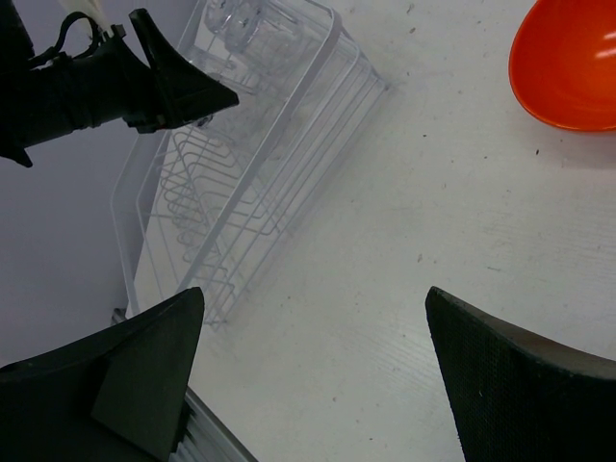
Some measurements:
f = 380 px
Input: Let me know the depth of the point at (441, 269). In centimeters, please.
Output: 30.9cm.
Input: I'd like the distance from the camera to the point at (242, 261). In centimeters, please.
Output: 51.3cm.
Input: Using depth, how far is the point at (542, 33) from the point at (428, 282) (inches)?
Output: 7.5in.
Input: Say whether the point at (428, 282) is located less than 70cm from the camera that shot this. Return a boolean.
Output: True
